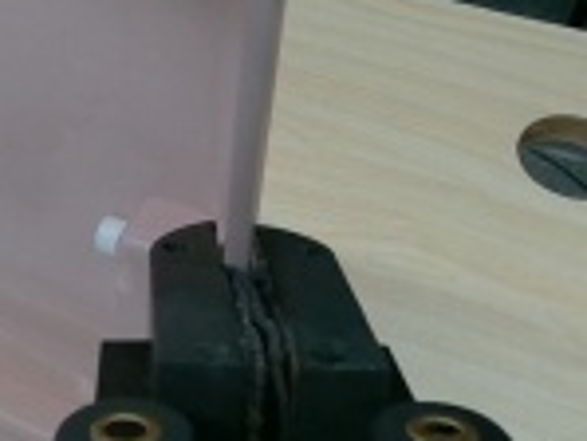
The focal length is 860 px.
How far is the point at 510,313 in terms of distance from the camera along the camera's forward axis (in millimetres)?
361

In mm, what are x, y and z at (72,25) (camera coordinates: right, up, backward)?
(-34, 30, -130)

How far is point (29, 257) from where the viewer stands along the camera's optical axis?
0.170 metres

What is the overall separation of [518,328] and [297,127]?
0.446 feet

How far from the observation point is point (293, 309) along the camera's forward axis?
0.288ft

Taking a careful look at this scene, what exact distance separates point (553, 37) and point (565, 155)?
0.233ft

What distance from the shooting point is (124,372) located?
0.274 ft

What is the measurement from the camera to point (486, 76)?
17.31 inches

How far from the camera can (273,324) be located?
89 mm

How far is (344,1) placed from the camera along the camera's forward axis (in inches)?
18.46

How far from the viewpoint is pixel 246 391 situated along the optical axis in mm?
80

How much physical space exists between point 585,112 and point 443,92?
0.213ft

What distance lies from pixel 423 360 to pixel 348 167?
0.101 metres

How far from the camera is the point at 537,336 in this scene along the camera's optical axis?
1.164 feet

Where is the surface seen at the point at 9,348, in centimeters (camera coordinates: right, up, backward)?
(-6.2, -2.8, -18.0)

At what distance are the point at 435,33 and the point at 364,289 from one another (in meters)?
0.162

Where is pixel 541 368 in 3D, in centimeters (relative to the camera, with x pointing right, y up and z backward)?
(9.3, -5.7, -34.7)
